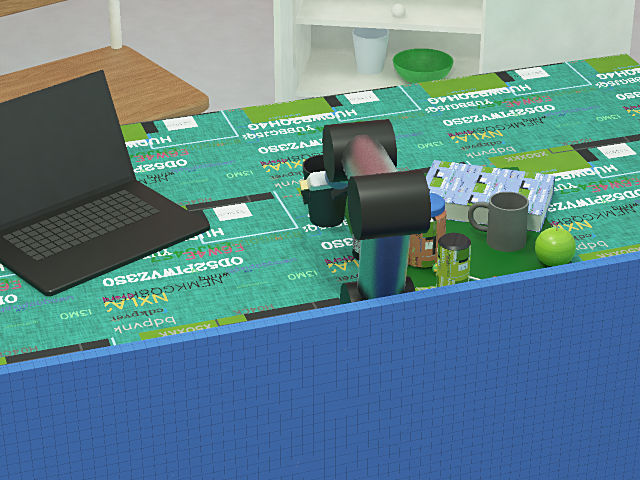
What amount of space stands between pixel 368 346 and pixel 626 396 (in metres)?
0.456

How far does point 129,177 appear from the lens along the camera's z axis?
2.998 metres

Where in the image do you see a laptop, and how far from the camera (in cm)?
(76, 190), 292.9 cm

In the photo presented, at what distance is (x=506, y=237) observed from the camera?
2.781 metres

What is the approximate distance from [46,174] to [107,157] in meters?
0.131

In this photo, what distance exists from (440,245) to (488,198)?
0.361 metres

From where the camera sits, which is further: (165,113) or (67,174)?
(165,113)

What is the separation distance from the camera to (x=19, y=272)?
271.5cm

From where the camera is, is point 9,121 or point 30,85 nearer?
point 9,121

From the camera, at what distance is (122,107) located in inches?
143.88

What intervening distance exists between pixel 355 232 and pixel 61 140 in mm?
864

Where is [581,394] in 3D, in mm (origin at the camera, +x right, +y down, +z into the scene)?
(392, 231, 2397)

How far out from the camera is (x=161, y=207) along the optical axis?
9.550ft

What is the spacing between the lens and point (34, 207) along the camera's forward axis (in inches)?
113.29

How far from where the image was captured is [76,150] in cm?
293.0

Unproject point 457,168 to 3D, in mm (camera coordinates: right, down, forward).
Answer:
(257, -134, 2991)

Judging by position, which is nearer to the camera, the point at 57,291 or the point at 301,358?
the point at 301,358

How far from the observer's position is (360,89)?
12.793 ft
